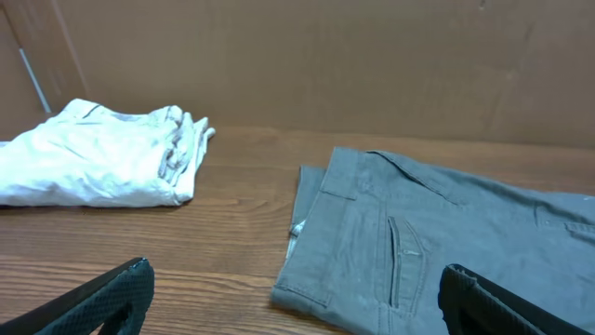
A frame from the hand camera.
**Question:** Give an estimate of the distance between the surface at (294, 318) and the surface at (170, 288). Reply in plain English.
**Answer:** Roughly 121 mm.

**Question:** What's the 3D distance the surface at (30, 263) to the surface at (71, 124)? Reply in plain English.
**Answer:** It's about 228 mm.

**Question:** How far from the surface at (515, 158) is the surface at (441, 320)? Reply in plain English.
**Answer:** Straight line: 442 mm.

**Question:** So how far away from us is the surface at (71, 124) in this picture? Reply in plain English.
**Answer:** Roughly 451 mm.

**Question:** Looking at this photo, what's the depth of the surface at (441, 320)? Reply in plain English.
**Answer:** Depth: 263 mm.

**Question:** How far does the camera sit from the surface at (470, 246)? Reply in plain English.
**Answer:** I'd estimate 352 mm.

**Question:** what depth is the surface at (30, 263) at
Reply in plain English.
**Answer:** 308 mm from the camera.

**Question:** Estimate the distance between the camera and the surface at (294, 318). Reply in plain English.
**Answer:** 263 mm, roughly.

